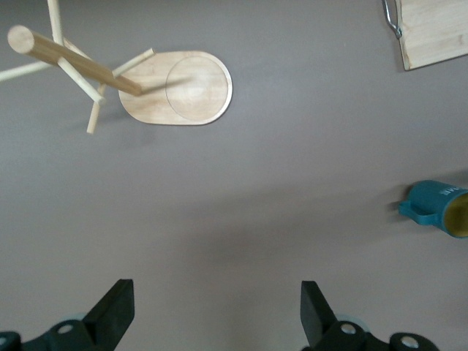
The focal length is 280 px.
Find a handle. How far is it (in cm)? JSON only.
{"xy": [425, 219], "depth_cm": 47.7}
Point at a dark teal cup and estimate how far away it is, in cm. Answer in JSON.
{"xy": [436, 204], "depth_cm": 47.2}
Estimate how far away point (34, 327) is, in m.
0.632
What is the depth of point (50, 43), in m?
0.285
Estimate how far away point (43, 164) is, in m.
0.573
